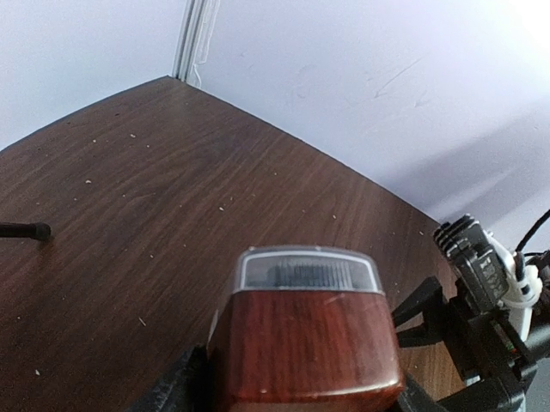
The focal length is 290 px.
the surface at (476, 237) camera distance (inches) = 4.9
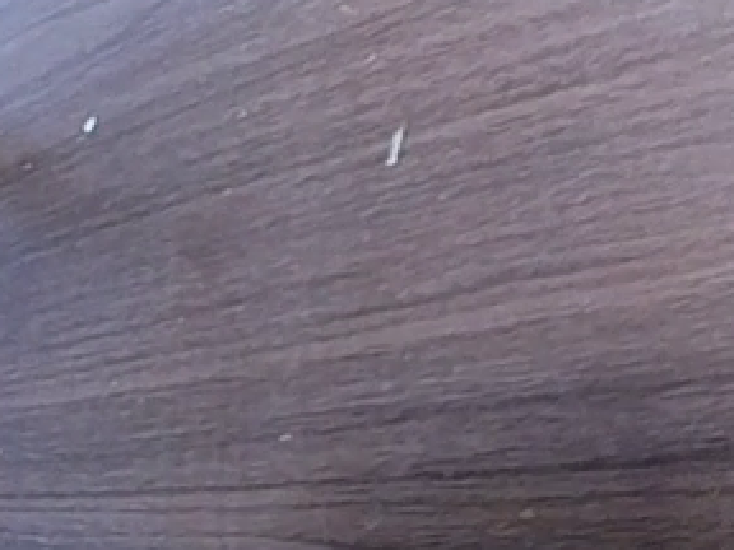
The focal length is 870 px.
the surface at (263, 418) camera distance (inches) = 6.8
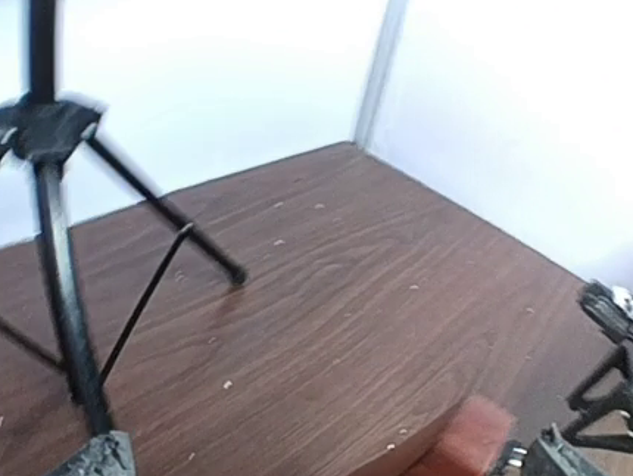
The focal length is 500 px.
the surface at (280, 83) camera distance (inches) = 27.9
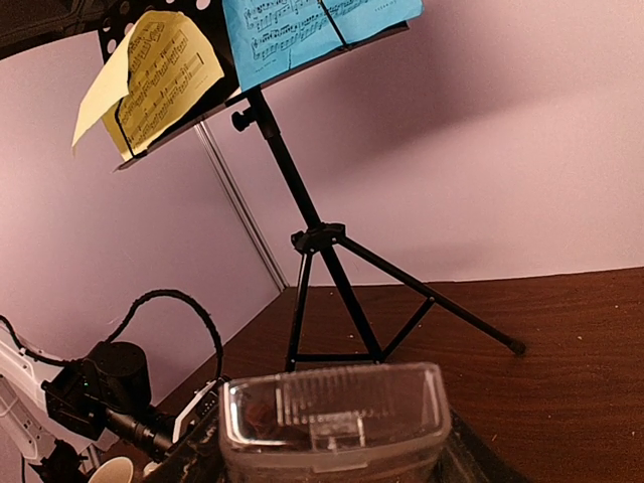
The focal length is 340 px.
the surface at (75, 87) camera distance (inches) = 25.3
